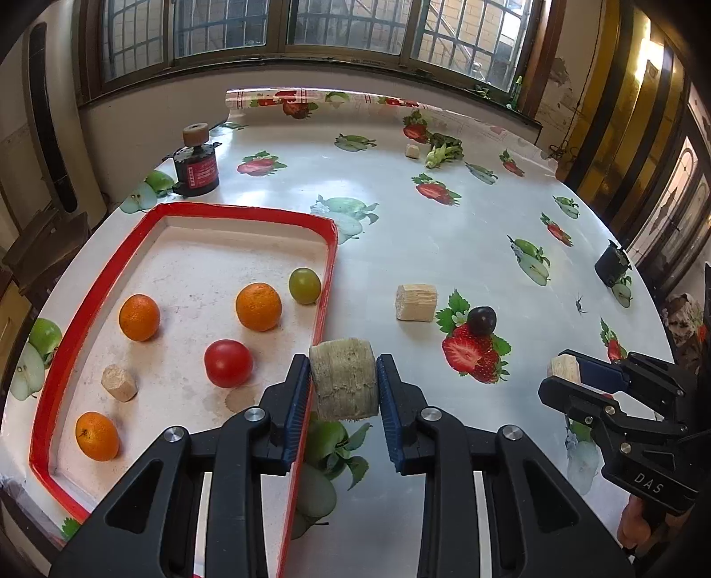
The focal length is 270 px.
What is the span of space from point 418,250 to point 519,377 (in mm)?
165

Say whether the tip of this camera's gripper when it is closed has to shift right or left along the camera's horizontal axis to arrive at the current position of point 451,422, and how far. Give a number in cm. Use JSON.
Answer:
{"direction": "right", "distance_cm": 3.4}

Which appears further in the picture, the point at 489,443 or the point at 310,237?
the point at 310,237

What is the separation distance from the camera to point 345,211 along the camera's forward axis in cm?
31.0

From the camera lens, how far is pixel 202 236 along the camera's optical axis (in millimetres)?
255

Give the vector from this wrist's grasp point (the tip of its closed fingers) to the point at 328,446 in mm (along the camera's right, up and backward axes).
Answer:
(-8, -64, -24)

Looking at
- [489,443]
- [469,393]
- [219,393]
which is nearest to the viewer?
[489,443]

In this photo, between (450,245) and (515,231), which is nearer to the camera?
(450,245)

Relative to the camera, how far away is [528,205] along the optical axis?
423 millimetres

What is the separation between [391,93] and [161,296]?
4.198 feet

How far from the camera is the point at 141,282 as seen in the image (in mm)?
210

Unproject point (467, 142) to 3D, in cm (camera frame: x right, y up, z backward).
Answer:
(29.7, 35.1, -53.0)

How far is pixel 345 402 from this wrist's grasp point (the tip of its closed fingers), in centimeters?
2.9

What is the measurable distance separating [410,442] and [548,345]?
24.7 centimetres

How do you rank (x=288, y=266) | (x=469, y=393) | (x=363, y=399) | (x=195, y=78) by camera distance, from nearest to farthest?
(x=363, y=399) < (x=469, y=393) < (x=288, y=266) < (x=195, y=78)

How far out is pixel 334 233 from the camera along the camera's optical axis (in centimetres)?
23.7

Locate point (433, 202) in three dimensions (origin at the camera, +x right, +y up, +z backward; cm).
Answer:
(12.7, 12.4, -35.1)

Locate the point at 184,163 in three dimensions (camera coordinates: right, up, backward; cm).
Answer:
(-19.2, 15.6, -26.9)

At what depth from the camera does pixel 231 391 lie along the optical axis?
0.17 m

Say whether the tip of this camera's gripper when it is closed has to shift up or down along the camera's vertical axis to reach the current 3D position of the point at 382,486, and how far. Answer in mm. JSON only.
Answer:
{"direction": "down", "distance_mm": 88}

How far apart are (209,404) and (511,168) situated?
0.74m

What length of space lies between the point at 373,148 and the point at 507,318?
0.38 meters

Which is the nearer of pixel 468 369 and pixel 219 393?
pixel 219 393

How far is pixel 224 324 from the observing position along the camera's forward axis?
19.7cm

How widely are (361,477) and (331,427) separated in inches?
1.55

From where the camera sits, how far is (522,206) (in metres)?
0.41

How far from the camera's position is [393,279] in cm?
25.0
